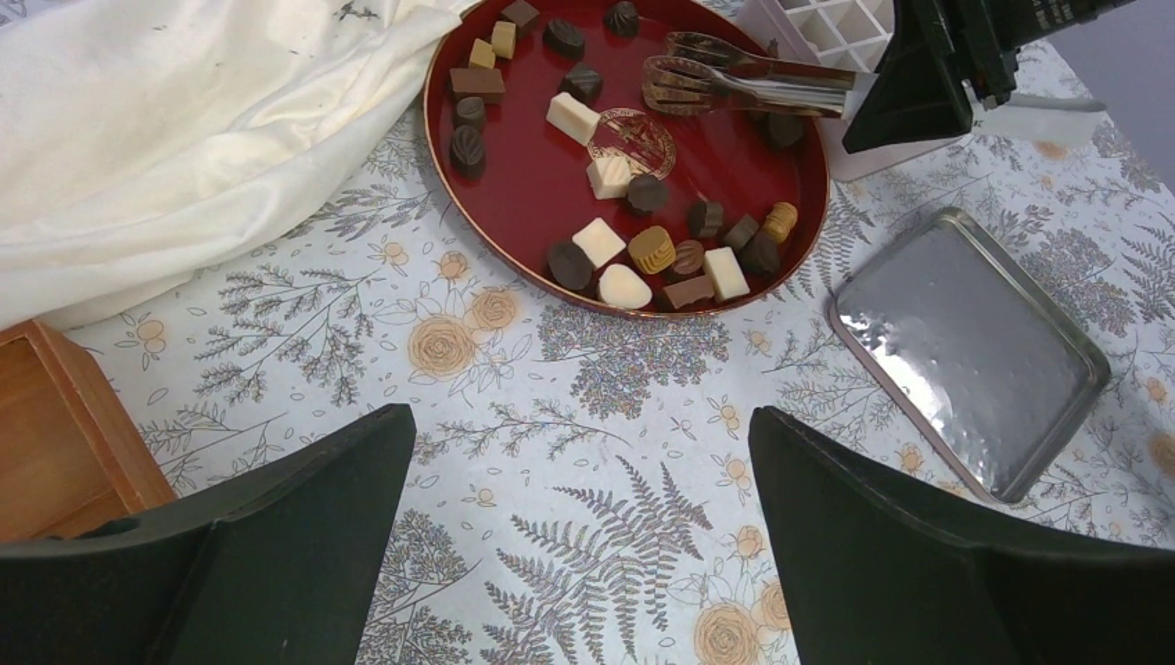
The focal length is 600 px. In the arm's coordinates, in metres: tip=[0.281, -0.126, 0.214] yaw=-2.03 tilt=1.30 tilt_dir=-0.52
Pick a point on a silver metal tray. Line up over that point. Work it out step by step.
Silver metal tray: at (990, 366)
Going straight down, the gripper lands at: (506, 520)
Offset right in the picture ≈ 0.358 m
Offset up in the picture ≈ 0.124 m
Picture right, in the arm's axes = (cos(yaw), sin(yaw)) = (cos(-2.03), sin(-2.03)) = (-0.443, -0.896)
Picture up, in the arm's axes = (-sin(yaw), cos(yaw)) = (0.896, -0.443)
Move = offset right · picture right + offset up · picture up = 0.358 · (-0.443, -0.896) + 0.124 · (0.896, -0.443) = (-0.047, -0.376) m
Goal = tip + move = (0.281, -0.126) + (-0.047, -0.376) = (0.234, -0.502) m
Distance to move = √((-0.047)² + (-0.376)²) = 0.379 m
Lined up to begin with (within 0.02 m)? 0.379 ≥ 0.02, so no
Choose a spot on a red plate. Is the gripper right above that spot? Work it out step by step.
Red plate: at (528, 204)
Going straight down, the gripper lands at: (506, 520)
Offset right in the picture ≈ 0.000 m
Offset up in the picture ≈ 0.207 m
Picture right, in the arm's axes = (cos(yaw), sin(yaw)) = (cos(-2.03), sin(-2.03)) = (-0.443, -0.896)
Picture up, in the arm's axes = (-sin(yaw), cos(yaw)) = (0.896, -0.443)
Move = offset right · picture right + offset up · picture up = 0.000 · (-0.443, -0.896) + 0.207 · (0.896, -0.443) = (0.185, -0.092) m
Goal = tip + move = (0.281, -0.126) + (0.185, -0.092) = (0.466, -0.218) m
Distance to move = √(0.185² + (-0.092)²) = 0.207 m
Lined up (within 0.02 m)? 0.207 ≥ 0.02, so no
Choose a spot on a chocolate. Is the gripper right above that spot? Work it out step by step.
Chocolate: at (560, 35)
Going straight down, the gripper lands at: (506, 520)
Offset right in the picture ≈ 0.015 m
Offset up in the picture ≈ 0.355 m
Picture right, in the arm's axes = (cos(yaw), sin(yaw)) = (cos(-2.03), sin(-2.03)) = (-0.443, -0.896)
Picture up, in the arm's axes = (-sin(yaw), cos(yaw)) = (0.896, -0.443)
Move = offset right · picture right + offset up · picture up = 0.015 · (-0.443, -0.896) + 0.355 · (0.896, -0.443) = (0.311, -0.171) m
Goal = tip + move = (0.281, -0.126) + (0.311, -0.171) = (0.592, -0.297) m
Distance to move = √(0.311² + (-0.171)²) = 0.355 m
Lined up (within 0.02 m)? 0.355 ≥ 0.02, so no
